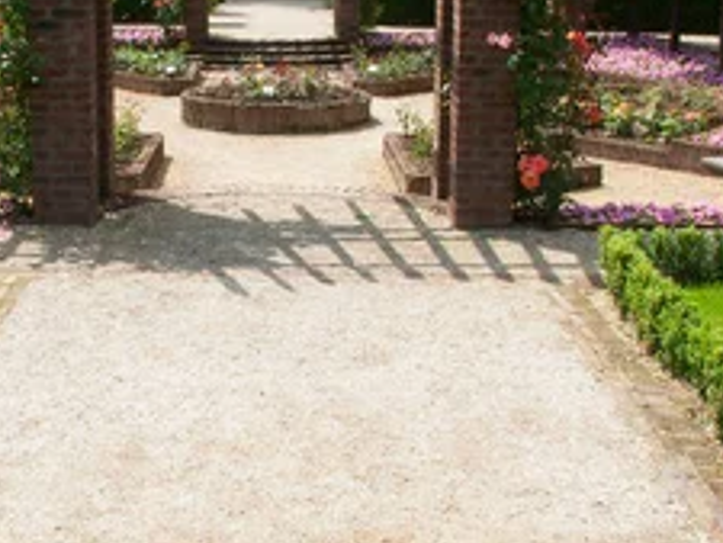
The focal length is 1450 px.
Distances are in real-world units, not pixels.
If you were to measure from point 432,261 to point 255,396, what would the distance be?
3.12 metres

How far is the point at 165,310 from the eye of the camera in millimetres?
8893

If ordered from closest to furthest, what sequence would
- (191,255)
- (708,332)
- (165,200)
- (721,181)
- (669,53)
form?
(708,332) < (191,255) < (165,200) < (721,181) < (669,53)

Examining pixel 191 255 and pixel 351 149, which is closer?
pixel 191 255

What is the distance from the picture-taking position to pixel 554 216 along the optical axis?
1133cm

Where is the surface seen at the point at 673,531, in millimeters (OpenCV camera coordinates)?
(1255, 1050, 6015)

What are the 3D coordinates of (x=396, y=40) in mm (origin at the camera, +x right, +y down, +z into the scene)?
(577, -3825, 23895)

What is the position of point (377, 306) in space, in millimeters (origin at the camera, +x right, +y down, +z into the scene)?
(96, 218, 9091)

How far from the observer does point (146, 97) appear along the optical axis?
1953cm

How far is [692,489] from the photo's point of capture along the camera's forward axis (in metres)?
6.43

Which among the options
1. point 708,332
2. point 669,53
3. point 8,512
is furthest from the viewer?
point 669,53

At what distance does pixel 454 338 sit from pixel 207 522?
2.88m

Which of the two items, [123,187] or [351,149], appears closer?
[123,187]

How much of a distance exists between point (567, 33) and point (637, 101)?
264 inches

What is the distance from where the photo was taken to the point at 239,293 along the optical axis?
30.5 ft

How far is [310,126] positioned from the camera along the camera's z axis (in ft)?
55.5

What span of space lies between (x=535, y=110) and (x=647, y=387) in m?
3.81

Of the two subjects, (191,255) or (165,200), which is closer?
(191,255)

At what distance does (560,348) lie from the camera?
328 inches

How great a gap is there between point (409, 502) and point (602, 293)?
3.69m

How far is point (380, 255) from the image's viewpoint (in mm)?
10428

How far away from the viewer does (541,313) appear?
903 centimetres

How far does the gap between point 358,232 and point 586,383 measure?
3.70 m
